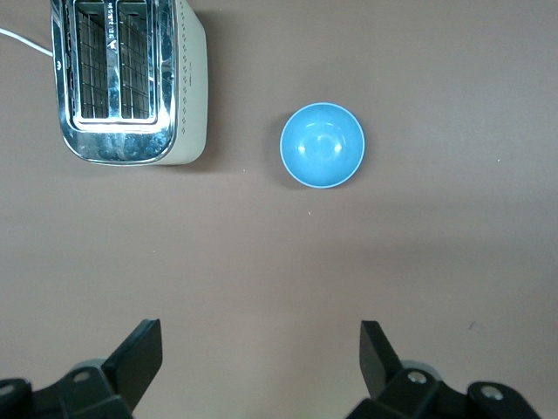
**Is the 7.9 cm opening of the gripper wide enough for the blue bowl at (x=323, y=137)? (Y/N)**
N

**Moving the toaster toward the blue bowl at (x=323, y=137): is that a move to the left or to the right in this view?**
right

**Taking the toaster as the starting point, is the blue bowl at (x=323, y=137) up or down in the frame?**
down

